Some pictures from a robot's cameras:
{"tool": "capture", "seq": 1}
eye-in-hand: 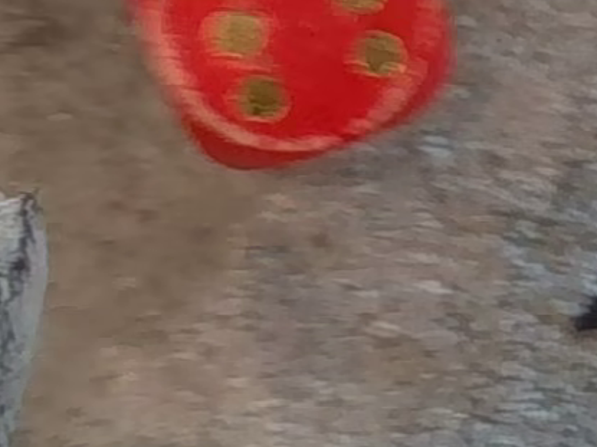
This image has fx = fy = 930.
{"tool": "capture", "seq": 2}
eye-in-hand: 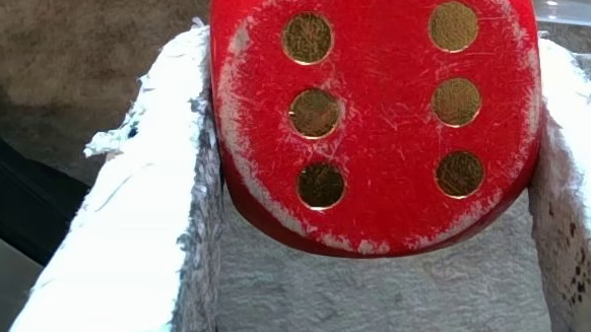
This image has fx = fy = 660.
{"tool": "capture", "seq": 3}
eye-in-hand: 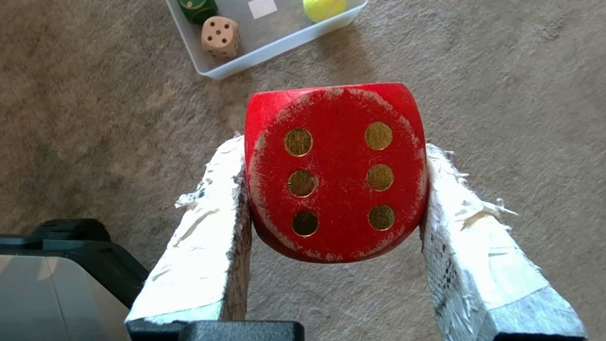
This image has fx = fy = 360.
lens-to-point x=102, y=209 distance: 22.9 inches
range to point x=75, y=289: 13.2 inches
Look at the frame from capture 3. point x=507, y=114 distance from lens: 23.5 inches
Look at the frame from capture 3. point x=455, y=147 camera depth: 23.3 inches
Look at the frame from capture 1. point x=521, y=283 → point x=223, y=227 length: 3.0 inches
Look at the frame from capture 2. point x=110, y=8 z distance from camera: 21.3 inches
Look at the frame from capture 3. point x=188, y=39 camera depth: 21.1 inches
